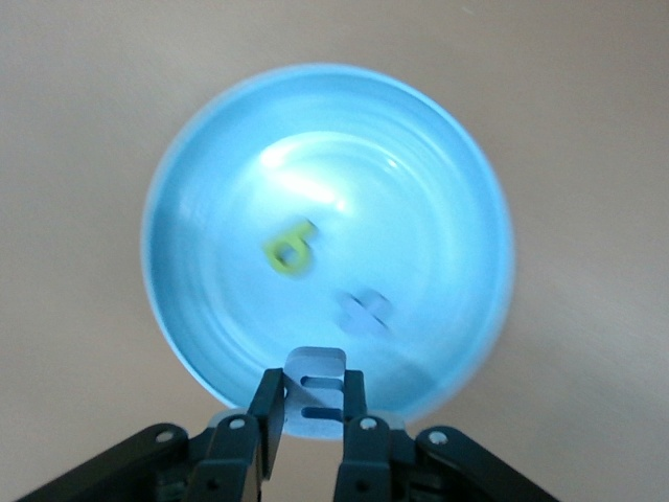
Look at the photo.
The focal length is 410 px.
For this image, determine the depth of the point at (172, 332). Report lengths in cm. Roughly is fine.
The point at (172, 332) is at a depth of 23 cm.
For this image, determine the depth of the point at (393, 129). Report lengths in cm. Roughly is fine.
Measured from the camera, the point at (393, 129) is 22 cm away.
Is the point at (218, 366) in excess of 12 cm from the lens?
Yes
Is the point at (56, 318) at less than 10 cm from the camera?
No
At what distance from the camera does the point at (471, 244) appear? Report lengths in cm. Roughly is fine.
The point at (471, 244) has a depth from the camera of 22 cm.
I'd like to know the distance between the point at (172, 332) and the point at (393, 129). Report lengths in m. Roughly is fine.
The direct distance between the point at (172, 332) and the point at (393, 129) works out to 0.17 m.
